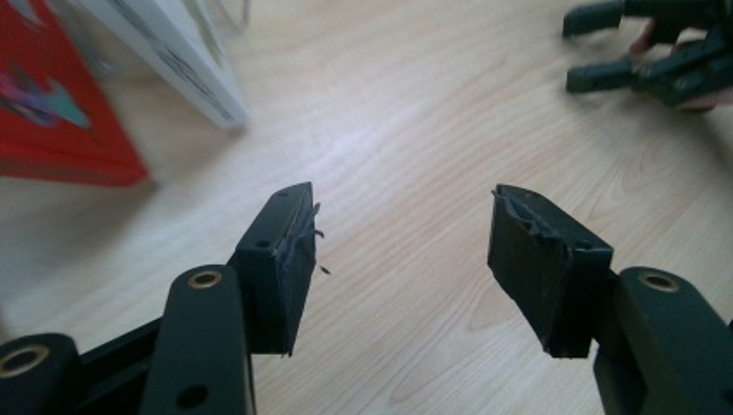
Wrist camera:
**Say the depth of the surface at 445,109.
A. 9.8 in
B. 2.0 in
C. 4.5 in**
A. 9.8 in

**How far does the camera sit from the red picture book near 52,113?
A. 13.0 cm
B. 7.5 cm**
A. 13.0 cm

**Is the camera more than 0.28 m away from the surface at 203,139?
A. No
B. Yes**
A. No

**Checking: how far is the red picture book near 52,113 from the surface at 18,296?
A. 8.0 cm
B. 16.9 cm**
A. 8.0 cm

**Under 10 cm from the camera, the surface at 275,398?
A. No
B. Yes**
A. No

